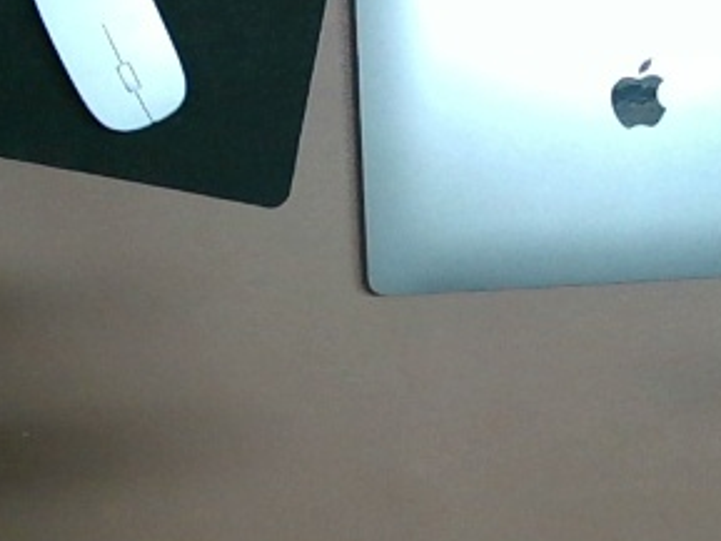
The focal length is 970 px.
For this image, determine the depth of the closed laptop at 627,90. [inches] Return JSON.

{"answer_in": 21.1}

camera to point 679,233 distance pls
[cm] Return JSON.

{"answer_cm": 55.3}

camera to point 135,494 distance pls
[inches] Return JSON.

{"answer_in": 22.2}

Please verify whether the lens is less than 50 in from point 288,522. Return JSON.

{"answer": true}

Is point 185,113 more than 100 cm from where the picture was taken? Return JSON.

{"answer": false}

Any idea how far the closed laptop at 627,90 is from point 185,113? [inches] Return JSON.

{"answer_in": 9.5}

